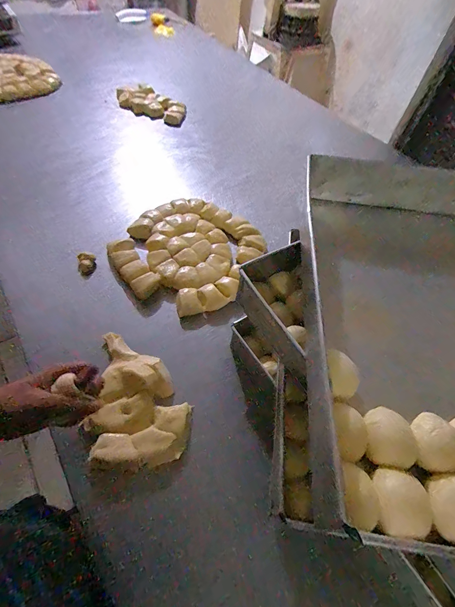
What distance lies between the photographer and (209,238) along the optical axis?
2.071 ft

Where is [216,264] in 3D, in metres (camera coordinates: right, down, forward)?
(-0.023, -0.077, 0.594)

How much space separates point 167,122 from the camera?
101.1cm

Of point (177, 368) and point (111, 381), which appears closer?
point (111, 381)

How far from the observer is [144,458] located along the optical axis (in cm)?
39.1

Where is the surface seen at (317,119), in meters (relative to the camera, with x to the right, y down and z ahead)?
(0.257, -0.526, 0.857)

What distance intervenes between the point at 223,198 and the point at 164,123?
44.2cm

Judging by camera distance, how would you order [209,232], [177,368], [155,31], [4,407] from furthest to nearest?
[155,31] > [209,232] > [177,368] > [4,407]

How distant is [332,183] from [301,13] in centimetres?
251.6

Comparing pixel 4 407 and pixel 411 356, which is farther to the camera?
pixel 411 356

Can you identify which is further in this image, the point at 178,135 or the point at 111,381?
the point at 178,135

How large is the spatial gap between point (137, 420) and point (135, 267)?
28.4cm

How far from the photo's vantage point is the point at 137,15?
164.3 centimetres

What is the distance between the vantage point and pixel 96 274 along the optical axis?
22.52 inches

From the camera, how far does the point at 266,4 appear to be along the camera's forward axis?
208.6 cm

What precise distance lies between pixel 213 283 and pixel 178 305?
79 mm

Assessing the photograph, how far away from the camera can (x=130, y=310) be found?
21.60 inches

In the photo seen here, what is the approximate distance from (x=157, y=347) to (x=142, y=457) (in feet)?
0.604

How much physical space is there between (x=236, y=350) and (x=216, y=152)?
625 mm

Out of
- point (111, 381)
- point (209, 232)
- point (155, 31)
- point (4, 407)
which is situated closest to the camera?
point (4, 407)

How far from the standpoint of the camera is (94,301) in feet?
1.800

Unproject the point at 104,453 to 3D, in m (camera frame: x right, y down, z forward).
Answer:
(-0.159, 0.193, 0.384)

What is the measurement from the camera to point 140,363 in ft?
1.488
